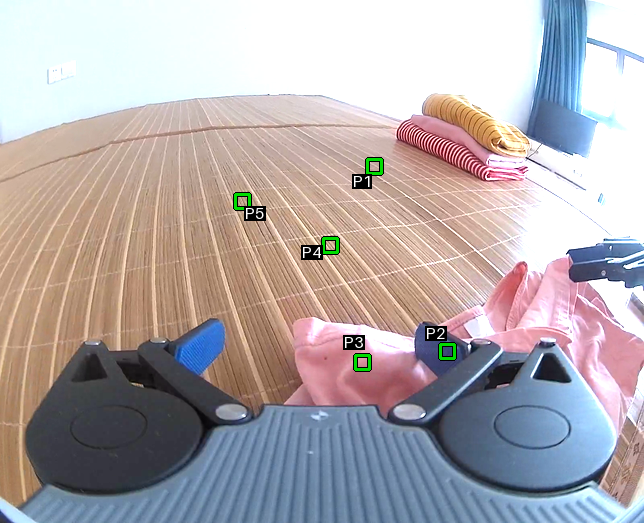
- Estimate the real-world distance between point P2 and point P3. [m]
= 0.050
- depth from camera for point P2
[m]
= 0.102
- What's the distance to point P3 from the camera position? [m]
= 0.140
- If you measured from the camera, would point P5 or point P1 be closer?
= point P5
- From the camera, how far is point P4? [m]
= 0.272
